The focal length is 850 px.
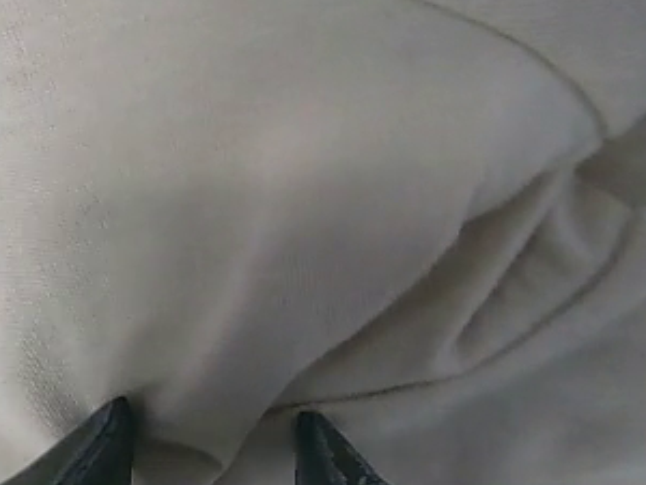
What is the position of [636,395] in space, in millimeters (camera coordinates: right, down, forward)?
(53, 26, 145)

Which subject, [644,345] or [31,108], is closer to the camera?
[31,108]

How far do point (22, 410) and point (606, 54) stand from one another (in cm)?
10.5

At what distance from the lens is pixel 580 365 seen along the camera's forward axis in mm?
143

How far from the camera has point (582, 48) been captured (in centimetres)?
12.0

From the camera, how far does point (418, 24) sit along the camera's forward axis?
0.116 m

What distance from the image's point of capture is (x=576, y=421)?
0.482 ft

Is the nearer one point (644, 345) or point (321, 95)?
point (321, 95)

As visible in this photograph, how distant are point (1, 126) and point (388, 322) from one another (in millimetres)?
66

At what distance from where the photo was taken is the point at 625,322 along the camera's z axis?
14.1cm

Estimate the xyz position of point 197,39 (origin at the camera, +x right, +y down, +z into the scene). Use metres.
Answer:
(-0.017, -0.027, 0.116)

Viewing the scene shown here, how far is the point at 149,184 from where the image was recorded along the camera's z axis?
0.406 feet

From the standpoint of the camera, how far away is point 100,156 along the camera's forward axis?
0.400 ft

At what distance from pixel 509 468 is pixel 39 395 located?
8.3 cm

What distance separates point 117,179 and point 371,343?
0.048 m

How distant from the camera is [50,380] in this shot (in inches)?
5.30

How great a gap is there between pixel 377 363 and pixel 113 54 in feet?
0.206

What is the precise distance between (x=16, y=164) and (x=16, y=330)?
2.7cm

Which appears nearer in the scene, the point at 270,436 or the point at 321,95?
the point at 321,95

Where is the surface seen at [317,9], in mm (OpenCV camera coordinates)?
(-1, -30, 115)

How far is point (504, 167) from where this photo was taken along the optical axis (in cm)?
12.5
